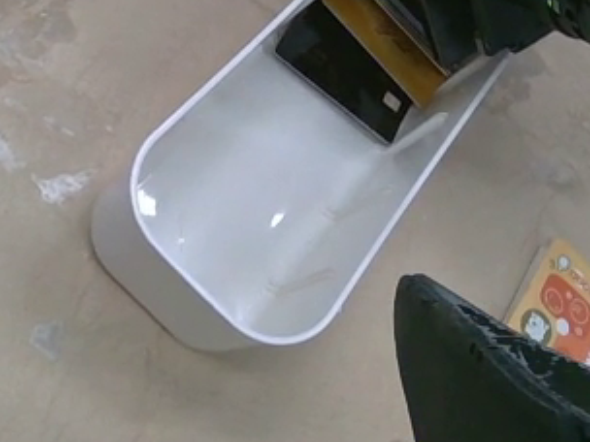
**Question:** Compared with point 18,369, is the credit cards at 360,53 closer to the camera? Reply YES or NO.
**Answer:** NO

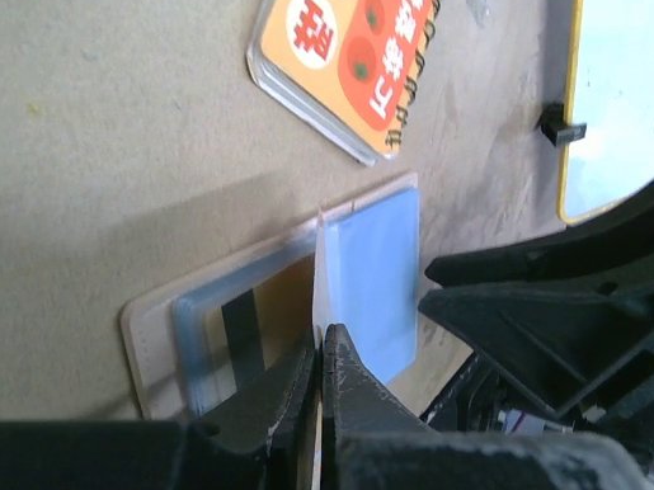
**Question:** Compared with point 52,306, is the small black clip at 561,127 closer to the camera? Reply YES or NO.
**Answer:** NO

